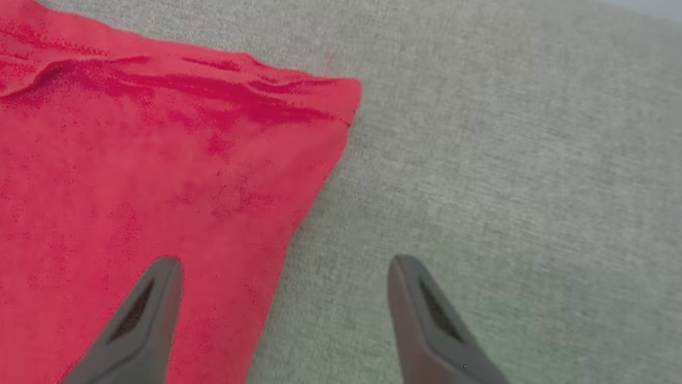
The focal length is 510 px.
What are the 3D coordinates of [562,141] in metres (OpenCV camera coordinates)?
(0.087, -0.020, 0.216)

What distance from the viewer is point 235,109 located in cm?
20.2

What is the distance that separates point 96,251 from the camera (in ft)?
0.56

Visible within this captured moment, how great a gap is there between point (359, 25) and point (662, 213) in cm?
14.1

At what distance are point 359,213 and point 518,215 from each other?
2.35 inches

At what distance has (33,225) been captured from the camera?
0.572 ft

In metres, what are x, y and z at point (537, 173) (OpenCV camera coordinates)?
(0.075, -0.007, 0.209)

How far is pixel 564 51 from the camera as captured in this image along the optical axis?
0.23 metres

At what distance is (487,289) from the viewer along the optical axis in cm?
18.8

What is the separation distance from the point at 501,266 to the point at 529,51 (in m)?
0.10

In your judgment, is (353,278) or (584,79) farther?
(584,79)

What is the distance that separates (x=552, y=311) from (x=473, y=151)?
2.53 inches

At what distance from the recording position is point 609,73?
23.3cm

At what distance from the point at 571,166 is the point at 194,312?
154 mm

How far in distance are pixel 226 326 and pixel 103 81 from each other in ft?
0.37

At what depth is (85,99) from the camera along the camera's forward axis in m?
0.20

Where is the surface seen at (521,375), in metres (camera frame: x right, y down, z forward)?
(0.059, 0.061, 0.179)

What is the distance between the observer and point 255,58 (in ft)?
0.69

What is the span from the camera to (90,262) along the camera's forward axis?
17.1 centimetres
